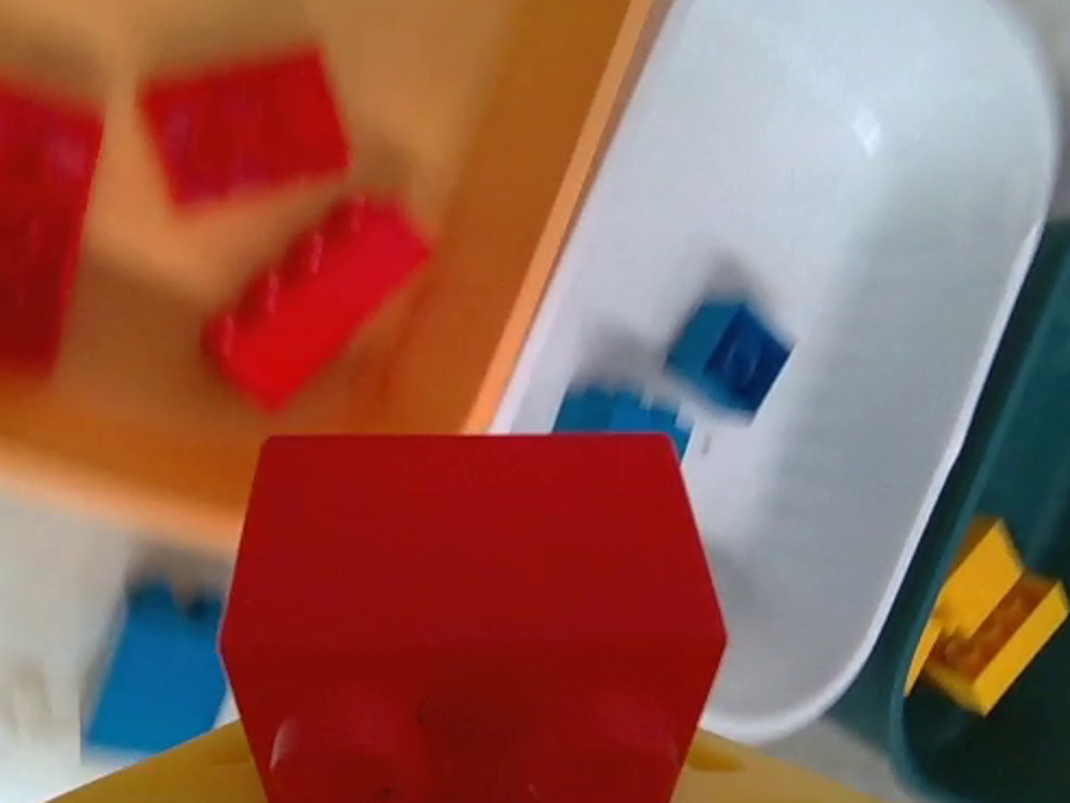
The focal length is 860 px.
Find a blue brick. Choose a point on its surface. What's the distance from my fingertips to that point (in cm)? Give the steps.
Where the fingertips would meet: at (470, 763), depth ~ 9.4 cm
Blue brick: at (725, 352), depth ~ 29.1 cm
Forward = object depth - fingertip depth = 29.1 - 9.4 = 19.7 cm
Right of the fingertips ~ 8.9 cm
Down from the fingertips ~ -6.8 cm
Total distance = sqrt(forward**2 + right**2 + down**2) = sqrt(19.7**2 + 8.9**2 + (-6.8)**2) = 22.7 cm
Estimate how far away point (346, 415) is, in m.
0.257
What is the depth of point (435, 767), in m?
0.061
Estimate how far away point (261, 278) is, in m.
0.229
